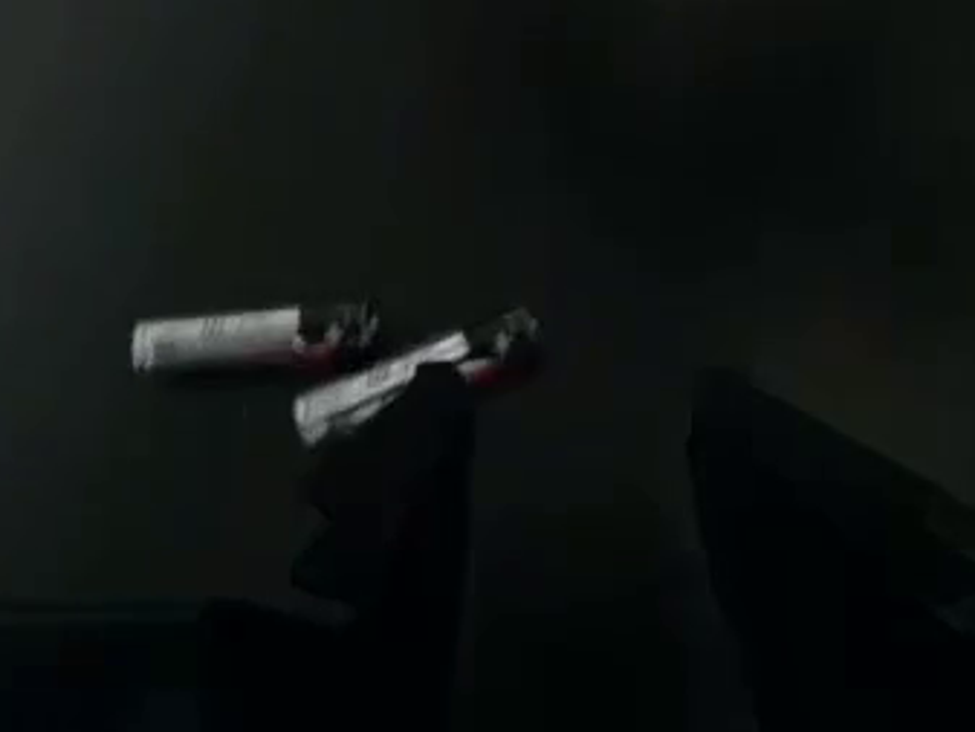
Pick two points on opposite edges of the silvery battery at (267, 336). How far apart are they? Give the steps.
Actual size ≈ 4.5 cm
Opposite edges: (130, 343), (376, 331)
Size in pixels = √((376 - 130)² + (343 - 331)²) = 246 px
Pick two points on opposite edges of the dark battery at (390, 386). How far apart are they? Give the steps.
Actual size ≈ 4.5 cm
Opposite edges: (297, 420), (537, 334)
Size in pixels = √((537 - 297)² + (420 - 334)²) = 255 px
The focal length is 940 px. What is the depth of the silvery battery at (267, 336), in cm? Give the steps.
Distance from the camera = focal length · actual size / size in pixels = 940 · 4.5 / 246 = 17.2 cm
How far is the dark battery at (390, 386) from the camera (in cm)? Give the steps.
Distance from the camera = focal length · actual size / size in pixels = 940 · 4.5 / 255 = 16.6 cm
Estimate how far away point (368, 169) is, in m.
0.19
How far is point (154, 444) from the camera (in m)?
0.17
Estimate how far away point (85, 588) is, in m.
0.16
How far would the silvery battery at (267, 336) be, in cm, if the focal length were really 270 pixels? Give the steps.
Distance from the camera = focal length · actual size / size in pixels = 270 · 4.5 / 246 = 4.9 cm
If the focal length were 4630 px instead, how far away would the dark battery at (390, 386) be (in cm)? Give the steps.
Distance from the camera = focal length · actual size / size in pixels = 4630 · 4.5 / 255 = 81.7 cm
